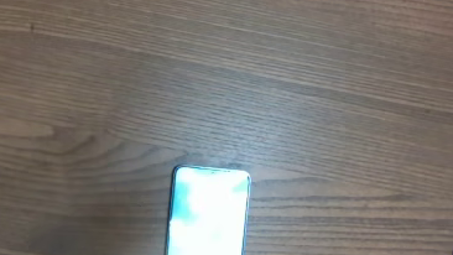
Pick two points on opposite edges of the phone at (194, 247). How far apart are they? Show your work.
Actual size ≈ 7.5 cm
Edge pixels: (167, 245), (243, 253)
Size in pixels = √((243 - 167)² + (253 - 245)²) = 76 px
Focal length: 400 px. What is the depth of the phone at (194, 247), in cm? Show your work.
Depth = focal length × actual size / size in pixels = 400 × 7.5 / 76 = 39.5 cm
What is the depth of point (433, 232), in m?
0.423
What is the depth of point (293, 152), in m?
0.411
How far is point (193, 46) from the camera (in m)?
0.406
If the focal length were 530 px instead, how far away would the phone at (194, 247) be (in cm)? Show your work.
Depth = focal length × actual size / size in pixels = 530 × 7.5 / 76 = 52.3 cm
